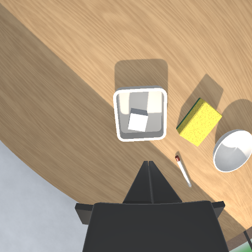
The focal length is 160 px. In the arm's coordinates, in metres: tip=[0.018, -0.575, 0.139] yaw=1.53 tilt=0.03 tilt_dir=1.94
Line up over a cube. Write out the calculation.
Cube: at (138, 120)
Spot straight below the gripper: (142, 117)
Gap right in the picture ≈ -0.008 m
Gap up in the picture ≈ -0.006 m
Picture right, in the arm's axes = (cos(yaw), sin(yaw)) = (cos(1.53), sin(1.53)) = (0.041, 0.999)
Picture up, in the arm's axes = (-sin(yaw), cos(yaw)) = (-0.999, 0.041)
Move = gap right · picture right + gap up · picture up = -0.008 · (0.041, 0.999) + (-0.006) · (-0.999, 0.041) = (0.006, -0.008) m
Target = tip + move = (0.018, -0.575) + (0.006, -0.008) = (0.024, -0.583) m
Distance to move = √(0.006² + (-0.008)²) = 0.010 m
Lined up to begin with (within 0.02 m)? 0.010 < 0.02, so yes
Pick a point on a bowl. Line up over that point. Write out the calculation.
Bowl: at (233, 150)
Spot straight below the gripper: (142, 117)
Gap right in the picture ≈ 0.260 m
Gap up in the picture ≈ -0.108 m
Picture right, in the arm's axes = (cos(yaw), sin(yaw)) = (cos(1.53), sin(1.53)) = (0.041, 0.999)
Picture up, in the arm's axes = (-sin(yaw), cos(yaw)) = (-0.999, 0.041)
Move = gap right · picture right + gap up · picture up = 0.260 · (0.041, 0.999) + (-0.108) · (-0.999, 0.041) = (0.119, 0.255) m
Target = tip + move = (0.018, -0.575) + (0.119, 0.255) = (0.137, -0.320) m
Distance to move = √(0.119² + 0.255²) = 0.281 m
Lined up to begin with (within 0.02 m)? 0.281 ≥ 0.02, so no
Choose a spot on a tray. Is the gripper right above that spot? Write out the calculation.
Tray: at (141, 103)
Spot straight below the gripper: (142, 117)
Gap right in the picture ≈ 0.000 m
Gap up in the picture ≈ 0.019 m
Picture right, in the arm's axes = (cos(yaw), sin(yaw)) = (cos(1.53), sin(1.53)) = (0.041, 0.999)
Picture up, in the arm's axes = (-sin(yaw), cos(yaw)) = (-0.999, 0.041)
Move = gap right · picture right + gap up · picture up = 0.000 · (0.041, 0.999) + 0.019 · (-0.999, 0.041) = (-0.019, 0.001) m
Target = tip + move = (0.018, -0.575) + (-0.019, 0.001) = (-0.001, -0.574) m
Distance to move = √((-0.019)² + 0.001²) = 0.019 m
Lined up (within 0.02 m)? 0.019 < 0.02, so yes
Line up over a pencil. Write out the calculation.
Pencil: at (183, 171)
Spot straight below the gripper: (142, 117)
Gap right in the picture ≈ 0.116 m
Gap up in the picture ≈ -0.162 m
Picture right, in the arm's axes = (cos(yaw), sin(yaw)) = (cos(1.53), sin(1.53)) = (0.041, 0.999)
Picture up, in the arm's axes = (-sin(yaw), cos(yaw)) = (-0.999, 0.041)
Move = gap right · picture right + gap up · picture up = 0.116 · (0.041, 0.999) + (-0.162) · (-0.999, 0.041) = (0.167, 0.109) m
Target = tip + move = (0.018, -0.575) + (0.167, 0.109) = (0.185, -0.466) m
Distance to move = √(0.167² + 0.109²) = 0.199 m
Lined up to begin with (within 0.02 m)? 0.199 ≥ 0.02, so no
